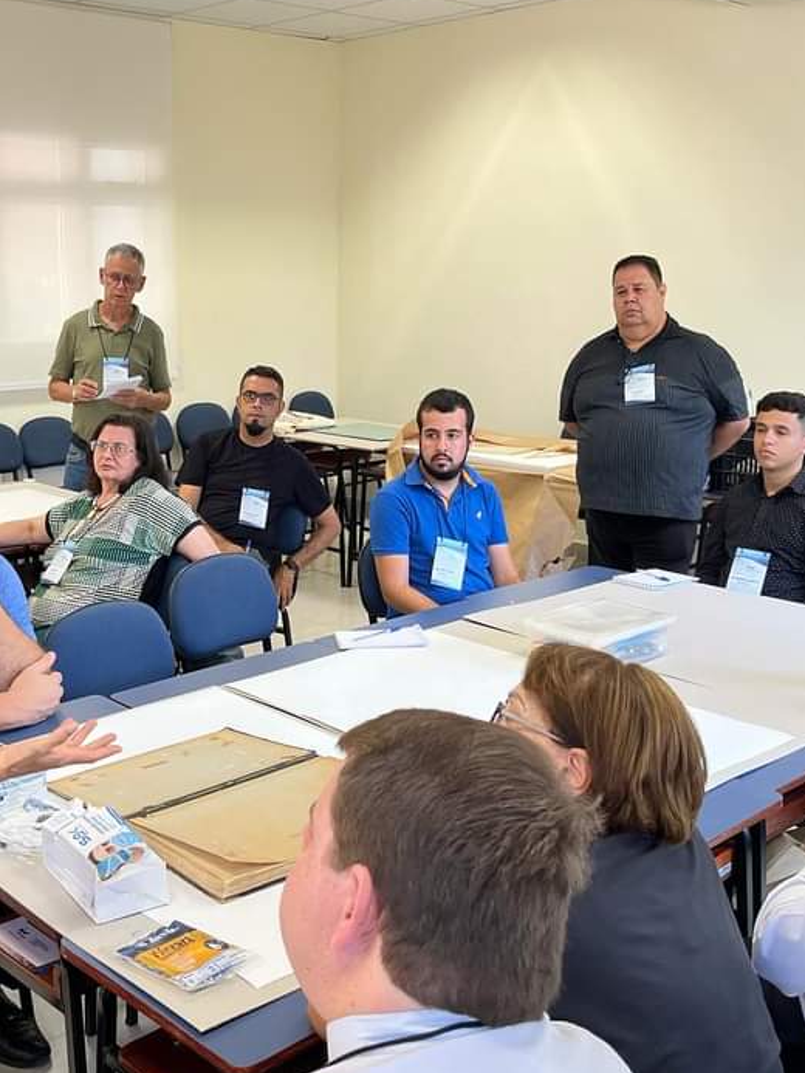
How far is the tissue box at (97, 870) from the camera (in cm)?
161.6
